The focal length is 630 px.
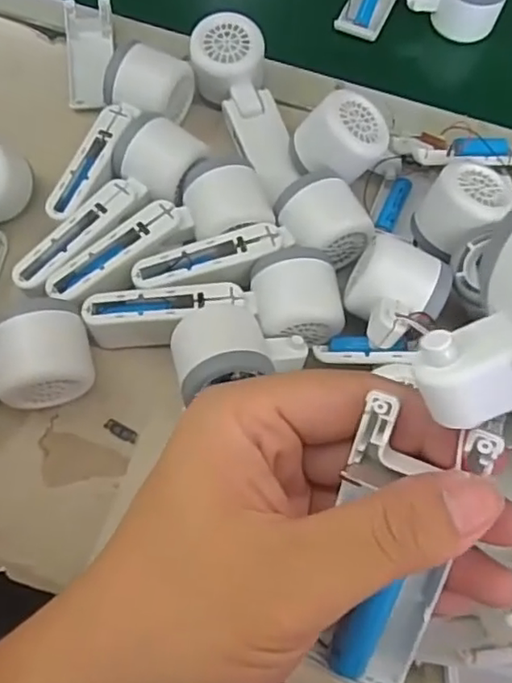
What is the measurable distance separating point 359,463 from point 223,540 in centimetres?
4.7

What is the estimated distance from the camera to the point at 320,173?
44.4cm

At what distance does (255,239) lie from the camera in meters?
0.427

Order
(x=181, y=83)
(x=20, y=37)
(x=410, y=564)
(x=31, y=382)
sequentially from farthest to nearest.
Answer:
1. (x=20, y=37)
2. (x=181, y=83)
3. (x=31, y=382)
4. (x=410, y=564)

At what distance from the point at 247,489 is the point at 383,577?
0.142 feet

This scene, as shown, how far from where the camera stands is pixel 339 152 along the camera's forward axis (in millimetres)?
444

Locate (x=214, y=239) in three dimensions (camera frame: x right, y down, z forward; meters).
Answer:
(-0.029, -0.070, 0.428)

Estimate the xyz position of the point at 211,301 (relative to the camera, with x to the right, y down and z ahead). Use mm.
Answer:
(-29, -26, 408)

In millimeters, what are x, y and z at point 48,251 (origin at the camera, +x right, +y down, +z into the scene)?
(-140, -61, 422)

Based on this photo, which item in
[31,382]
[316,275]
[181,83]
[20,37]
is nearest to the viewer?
[31,382]

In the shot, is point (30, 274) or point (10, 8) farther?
point (10, 8)

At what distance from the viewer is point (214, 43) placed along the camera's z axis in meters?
0.478

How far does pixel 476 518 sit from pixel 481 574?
0.126 ft

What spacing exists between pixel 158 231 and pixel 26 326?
0.108m

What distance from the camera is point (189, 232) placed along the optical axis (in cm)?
44.0

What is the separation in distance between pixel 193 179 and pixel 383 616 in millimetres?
327

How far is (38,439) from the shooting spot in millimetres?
412

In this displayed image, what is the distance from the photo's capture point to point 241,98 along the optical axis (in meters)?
0.486

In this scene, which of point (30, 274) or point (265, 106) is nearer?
point (30, 274)

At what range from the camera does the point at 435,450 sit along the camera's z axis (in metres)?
0.192

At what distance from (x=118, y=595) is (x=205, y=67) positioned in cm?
41.6

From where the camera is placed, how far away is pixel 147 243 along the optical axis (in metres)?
0.426

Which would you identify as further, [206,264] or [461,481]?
[206,264]
